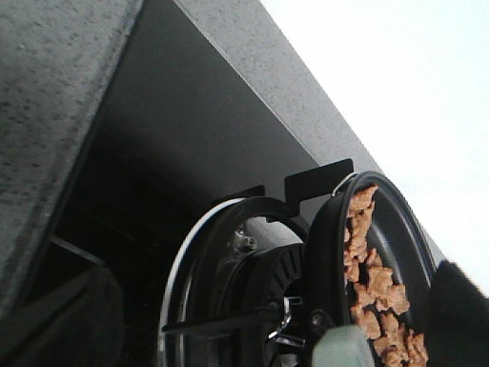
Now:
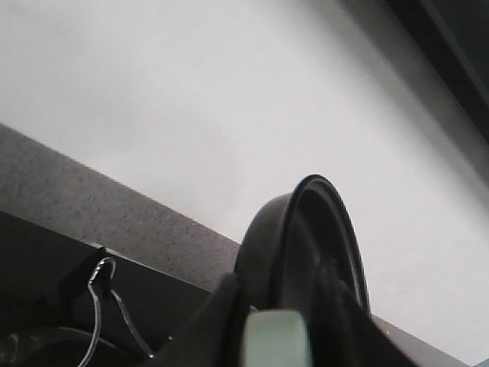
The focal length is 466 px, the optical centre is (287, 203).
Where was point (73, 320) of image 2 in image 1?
[291, 219]
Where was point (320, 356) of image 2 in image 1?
on the gripper
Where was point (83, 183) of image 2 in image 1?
[294, 73]
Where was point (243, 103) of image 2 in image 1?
out of view
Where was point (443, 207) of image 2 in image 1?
out of view
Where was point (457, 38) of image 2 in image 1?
out of view
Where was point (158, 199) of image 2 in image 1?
[342, 110]
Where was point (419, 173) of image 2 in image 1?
out of view
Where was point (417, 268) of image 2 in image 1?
out of view
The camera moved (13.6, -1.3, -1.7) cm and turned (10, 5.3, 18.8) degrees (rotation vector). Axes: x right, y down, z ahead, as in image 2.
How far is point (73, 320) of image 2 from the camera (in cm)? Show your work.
Same point in image 1: (291, 219)
Lens distortion: small
Corrected for the turn = (291, 219) rotated by (-10, -5.3, -18.8) degrees = (267, 305)
Disparity in x = 267 − 73 = 194 px
Pixels from centre = 267 − 287 = -20 px
Depth = (focal length × move right − pixels from centre × move ahead) / disparity = (466 × 13.6 − (-20) × (-1.7)) / 194 = (6337.6 − 34) / 194 = 6303.6 / 194 = 32.5 cm
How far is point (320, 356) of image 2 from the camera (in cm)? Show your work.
Same point in image 1: it moves with the camera, so can't triangulate
Estimated depth ≈ 9.7 cm
